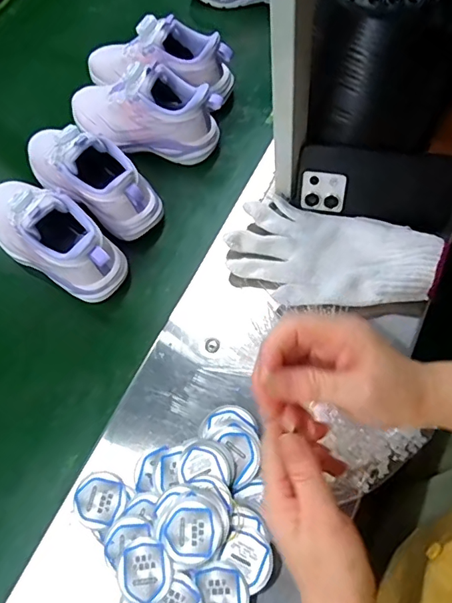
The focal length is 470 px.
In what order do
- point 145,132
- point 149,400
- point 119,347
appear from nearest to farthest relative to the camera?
point 149,400 → point 119,347 → point 145,132

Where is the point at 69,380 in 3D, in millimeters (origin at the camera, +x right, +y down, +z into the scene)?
(-165, 83, 506)

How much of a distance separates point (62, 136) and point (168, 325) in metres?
0.239

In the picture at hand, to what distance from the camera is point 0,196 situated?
56.0cm

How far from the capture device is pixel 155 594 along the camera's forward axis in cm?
38.6

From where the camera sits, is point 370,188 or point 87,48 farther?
point 87,48

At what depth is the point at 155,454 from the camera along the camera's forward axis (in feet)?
1.451

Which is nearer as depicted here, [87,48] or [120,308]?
[120,308]

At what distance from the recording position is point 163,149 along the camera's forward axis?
60.0 centimetres

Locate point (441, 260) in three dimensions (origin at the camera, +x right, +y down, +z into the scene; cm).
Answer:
(20.5, -4.0, 44.8)

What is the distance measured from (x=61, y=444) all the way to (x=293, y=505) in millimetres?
277

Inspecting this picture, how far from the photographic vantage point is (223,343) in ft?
1.571

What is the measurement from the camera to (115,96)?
0.588 metres

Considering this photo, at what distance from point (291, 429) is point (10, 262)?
0.419 meters

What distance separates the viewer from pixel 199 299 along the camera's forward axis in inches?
20.11

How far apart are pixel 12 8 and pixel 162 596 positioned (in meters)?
0.873

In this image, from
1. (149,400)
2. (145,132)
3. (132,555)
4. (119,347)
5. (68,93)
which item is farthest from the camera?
(68,93)

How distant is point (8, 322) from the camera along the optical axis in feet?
1.776

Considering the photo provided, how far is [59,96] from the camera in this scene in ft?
2.197

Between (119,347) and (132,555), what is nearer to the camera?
(132,555)

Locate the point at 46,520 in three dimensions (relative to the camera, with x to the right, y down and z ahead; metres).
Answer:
(-0.170, 0.207, 0.456)

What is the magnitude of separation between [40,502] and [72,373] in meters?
0.125

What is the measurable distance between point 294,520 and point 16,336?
0.379 metres
